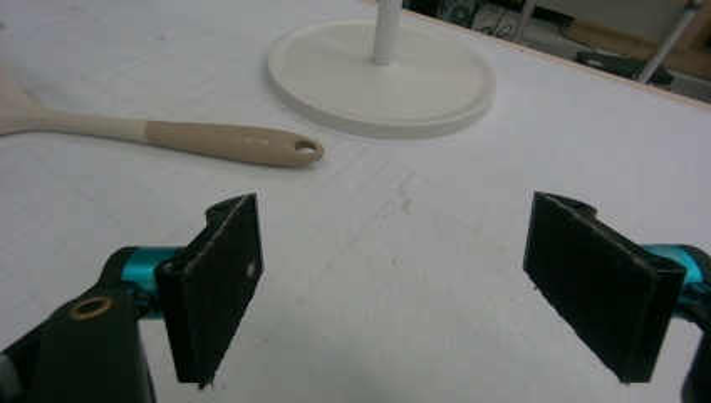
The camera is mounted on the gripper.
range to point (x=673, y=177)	265 millimeters
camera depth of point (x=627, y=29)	1507 millimeters
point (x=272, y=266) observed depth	186 millimeters
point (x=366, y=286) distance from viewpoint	182 millimeters
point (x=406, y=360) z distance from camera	158 millimeters
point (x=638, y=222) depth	230 millimeters
